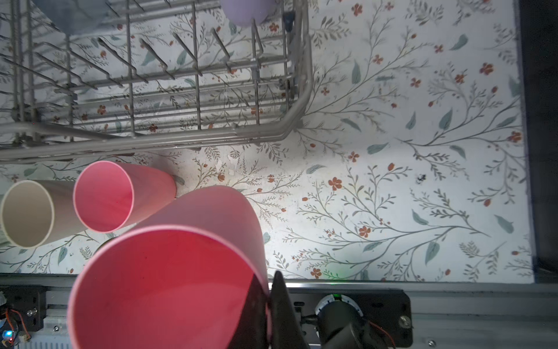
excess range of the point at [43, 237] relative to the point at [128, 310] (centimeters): 15.6
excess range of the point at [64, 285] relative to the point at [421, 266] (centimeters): 7.2
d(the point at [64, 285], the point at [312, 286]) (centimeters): 43.9
